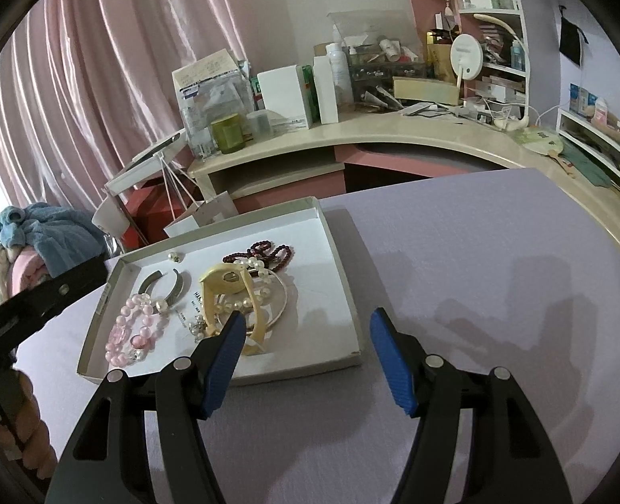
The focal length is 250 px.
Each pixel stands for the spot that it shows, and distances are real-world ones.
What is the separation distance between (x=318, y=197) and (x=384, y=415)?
61.3cm

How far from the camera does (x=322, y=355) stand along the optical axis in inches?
6.71

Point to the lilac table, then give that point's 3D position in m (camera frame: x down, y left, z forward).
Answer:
(489, 271), at (0.019, -0.167, 0.185)

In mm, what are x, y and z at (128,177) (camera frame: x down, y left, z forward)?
(-192, 467, 488)

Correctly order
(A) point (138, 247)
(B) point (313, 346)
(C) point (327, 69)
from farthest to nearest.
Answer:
(A) point (138, 247), (C) point (327, 69), (B) point (313, 346)

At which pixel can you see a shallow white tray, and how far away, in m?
[341,271], 0.204 m

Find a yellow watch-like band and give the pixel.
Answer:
[225,283]

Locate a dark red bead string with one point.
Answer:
[271,257]

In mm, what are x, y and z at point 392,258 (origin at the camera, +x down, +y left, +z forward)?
(6, -77, 223)

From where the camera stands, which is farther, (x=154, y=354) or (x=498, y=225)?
(x=498, y=225)

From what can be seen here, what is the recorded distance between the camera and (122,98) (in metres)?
0.61

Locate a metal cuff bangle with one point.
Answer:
(165, 285)

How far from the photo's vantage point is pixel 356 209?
0.945 feet

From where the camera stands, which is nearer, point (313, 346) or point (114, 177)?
point (313, 346)

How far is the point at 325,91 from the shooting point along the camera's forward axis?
55.6 centimetres

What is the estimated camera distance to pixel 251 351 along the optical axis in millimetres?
175

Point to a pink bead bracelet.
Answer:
(131, 329)

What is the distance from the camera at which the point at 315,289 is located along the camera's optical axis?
0.22 metres

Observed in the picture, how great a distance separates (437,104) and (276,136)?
51.4 centimetres

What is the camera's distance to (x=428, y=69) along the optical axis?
668mm

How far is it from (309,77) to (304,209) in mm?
492

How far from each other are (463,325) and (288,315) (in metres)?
0.14

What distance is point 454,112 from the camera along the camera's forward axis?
0.56 metres
